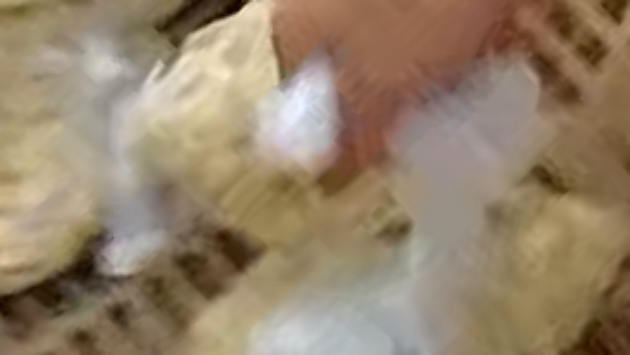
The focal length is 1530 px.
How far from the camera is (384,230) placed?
53.6cm

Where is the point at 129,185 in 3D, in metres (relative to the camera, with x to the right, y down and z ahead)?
(-0.078, 0.003, 0.645)

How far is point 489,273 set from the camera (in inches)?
21.10

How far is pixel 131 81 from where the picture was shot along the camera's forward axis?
2.128ft

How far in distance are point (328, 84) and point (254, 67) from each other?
0.095 m

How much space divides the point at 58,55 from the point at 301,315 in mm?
167

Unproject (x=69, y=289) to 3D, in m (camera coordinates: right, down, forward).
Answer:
(-0.104, 0.048, 0.651)

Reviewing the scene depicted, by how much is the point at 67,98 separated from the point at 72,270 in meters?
0.074

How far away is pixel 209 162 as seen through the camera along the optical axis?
0.538 meters

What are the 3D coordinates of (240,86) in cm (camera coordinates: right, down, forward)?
(-2.6, -3.1, 52.2)

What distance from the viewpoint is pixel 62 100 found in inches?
24.90

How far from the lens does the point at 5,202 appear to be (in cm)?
62.6

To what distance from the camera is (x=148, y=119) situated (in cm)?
54.0

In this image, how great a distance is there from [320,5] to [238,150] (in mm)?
129

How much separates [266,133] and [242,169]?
111 millimetres

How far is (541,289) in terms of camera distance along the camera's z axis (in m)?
0.546

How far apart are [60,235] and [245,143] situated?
0.444 feet

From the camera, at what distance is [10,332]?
638 millimetres
